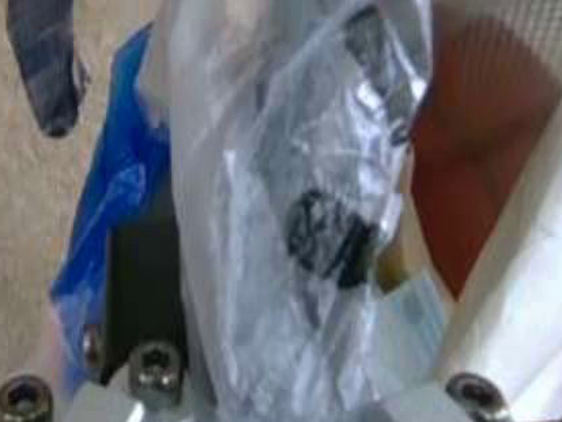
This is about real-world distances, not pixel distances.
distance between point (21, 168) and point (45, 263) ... 6.4 centimeters.
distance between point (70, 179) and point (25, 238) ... 5.7 centimeters.
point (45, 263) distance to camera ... 48.3 centimeters.
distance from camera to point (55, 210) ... 50.4 centimeters.
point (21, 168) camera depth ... 50.0 centimeters.
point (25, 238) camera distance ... 48.1 centimeters.
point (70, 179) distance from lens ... 51.9 centimeters.
